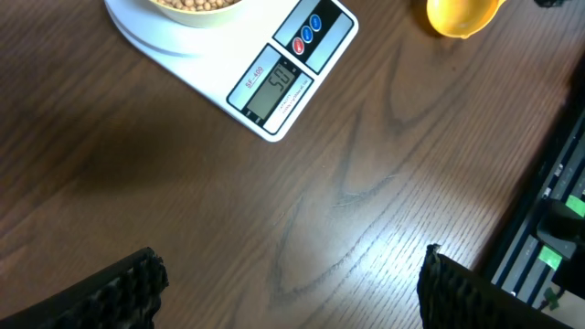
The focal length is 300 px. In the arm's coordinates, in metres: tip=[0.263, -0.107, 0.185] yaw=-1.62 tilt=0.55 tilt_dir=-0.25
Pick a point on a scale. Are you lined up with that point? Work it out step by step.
Scale: at (257, 62)
Where the gripper would land: (269, 215)
Gap right in the image ≈ -0.015 m
Gap up in the image ≈ 0.140 m
Image right, in the arm's axes = (cos(yaw), sin(yaw)) = (cos(-1.62), sin(-1.62)) = (-0.049, -0.999)
Image up, in the arm's axes = (-sin(yaw), cos(yaw)) = (0.999, -0.049)
Move = gap right × image right + gap up × image up = -0.015 × (-0.049, -0.999) + 0.140 × (0.999, -0.049) = (0.141, 0.008) m
New position = tip + move = (0.263, -0.107) + (0.141, 0.008) = (0.404, -0.099) m
Distance to move = √(0.141² + 0.008²) = 0.141 m
Lined up (within 0.02 m)? 0.141 ≥ 0.02, so no
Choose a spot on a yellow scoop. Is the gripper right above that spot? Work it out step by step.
Yellow scoop: at (460, 17)
Where the gripper would land: (269, 215)
Gap right in the image ≈ 0.197 m
Gap up in the image ≈ 0.207 m
Image right, in the arm's axes = (cos(yaw), sin(yaw)) = (cos(-1.62), sin(-1.62)) = (-0.049, -0.999)
Image up, in the arm's axes = (-sin(yaw), cos(yaw)) = (0.999, -0.049)
Move = gap right × image right + gap up × image up = 0.197 × (-0.049, -0.999) + 0.207 × (0.999, -0.049) = (0.197, -0.207) m
New position = tip + move = (0.263, -0.107) + (0.197, -0.207) = (0.460, -0.314) m
Distance to move = √(0.197² + (-0.207)²) = 0.286 m
Lined up (within 0.02 m)? 0.286 ≥ 0.02, so no
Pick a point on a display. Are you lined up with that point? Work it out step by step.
Display: at (275, 86)
Where the gripper would land: (269, 215)
Gap right in the image ≈ 0.002 m
Gap up in the image ≈ 0.120 m
Image right, in the arm's axes = (cos(yaw), sin(yaw)) = (cos(-1.62), sin(-1.62)) = (-0.049, -0.999)
Image up, in the arm's axes = (-sin(yaw), cos(yaw)) = (0.999, -0.049)
Move = gap right × image right + gap up × image up = 0.002 × (-0.049, -0.999) + 0.120 × (0.999, -0.049) = (0.120, -0.008) m
New position = tip + move = (0.263, -0.107) + (0.120, -0.008) = (0.383, -0.115) m
Distance to move = √(0.120² + (-0.008)²) = 0.120 m
Lined up (within 0.02 m)? 0.120 ≥ 0.02, so no
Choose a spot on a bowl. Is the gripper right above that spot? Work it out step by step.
Bowl: at (212, 18)
Where the gripper would land: (269, 215)
Gap right in the image ≈ -0.049 m
Gap up in the image ≈ 0.153 m
Image right, in the arm's axes = (cos(yaw), sin(yaw)) = (cos(-1.62), sin(-1.62)) = (-0.049, -0.999)
Image up, in the arm's axes = (-sin(yaw), cos(yaw)) = (0.999, -0.049)
Move = gap right × image right + gap up × image up = -0.049 × (-0.049, -0.999) + 0.153 × (0.999, -0.049) = (0.155, 0.041) m
New position = tip + move = (0.263, -0.107) + (0.155, 0.041) = (0.418, -0.066) m
Distance to move = √(0.155² + 0.041²) = 0.160 m
Lined up (within 0.02 m)? 0.160 ≥ 0.02, so no
